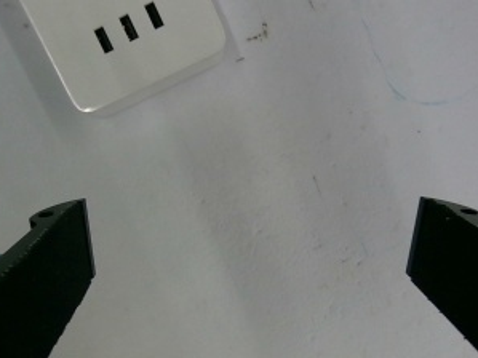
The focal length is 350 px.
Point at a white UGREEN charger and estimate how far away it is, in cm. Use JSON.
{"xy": [127, 47], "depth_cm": 17.2}
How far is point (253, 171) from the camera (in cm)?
21.1
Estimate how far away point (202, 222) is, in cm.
21.5
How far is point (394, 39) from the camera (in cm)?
20.2
